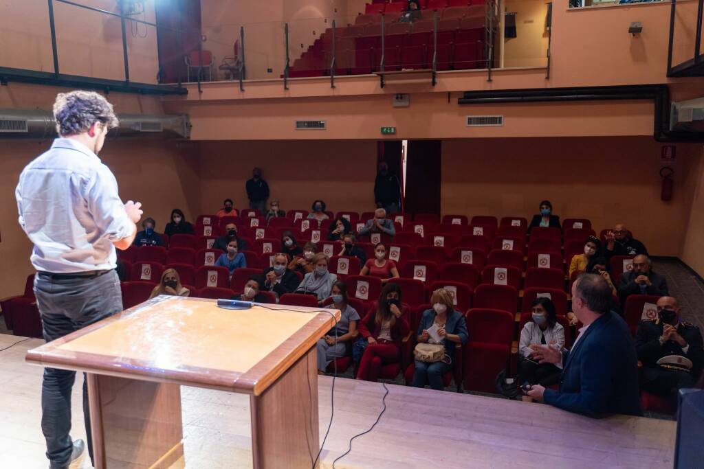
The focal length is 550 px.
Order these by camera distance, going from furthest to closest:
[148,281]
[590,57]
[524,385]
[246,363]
[590,57] > [148,281] > [524,385] > [246,363]

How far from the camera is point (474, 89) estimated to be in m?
8.20

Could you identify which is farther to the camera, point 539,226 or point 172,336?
point 539,226

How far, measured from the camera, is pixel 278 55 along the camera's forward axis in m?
9.30

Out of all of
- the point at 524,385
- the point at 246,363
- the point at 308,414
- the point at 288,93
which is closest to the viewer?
the point at 246,363

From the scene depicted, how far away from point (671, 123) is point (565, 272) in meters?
2.51

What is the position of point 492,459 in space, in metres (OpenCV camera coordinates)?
(0.65, 1.04, 2.54)

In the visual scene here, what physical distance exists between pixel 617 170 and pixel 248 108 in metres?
6.63

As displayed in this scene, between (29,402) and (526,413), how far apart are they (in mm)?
2777

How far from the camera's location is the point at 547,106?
8094 millimetres

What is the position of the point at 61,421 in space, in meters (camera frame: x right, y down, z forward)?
(-1.16, 0.75, 2.20)

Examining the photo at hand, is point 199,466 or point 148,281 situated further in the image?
point 148,281

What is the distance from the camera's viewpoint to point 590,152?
32.3 feet

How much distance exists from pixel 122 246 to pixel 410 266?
451cm

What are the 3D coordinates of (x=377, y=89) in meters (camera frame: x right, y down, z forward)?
(0.41, -2.32, 8.77)

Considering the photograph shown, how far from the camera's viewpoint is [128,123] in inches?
351

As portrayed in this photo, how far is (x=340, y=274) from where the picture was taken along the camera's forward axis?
6594 millimetres

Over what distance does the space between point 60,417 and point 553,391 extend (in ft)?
7.66

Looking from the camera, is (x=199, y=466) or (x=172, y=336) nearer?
(x=172, y=336)

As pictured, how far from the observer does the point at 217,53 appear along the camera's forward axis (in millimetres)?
9773

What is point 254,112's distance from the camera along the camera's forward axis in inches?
384

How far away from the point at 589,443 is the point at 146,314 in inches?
84.5

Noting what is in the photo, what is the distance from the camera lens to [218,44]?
9.69 m
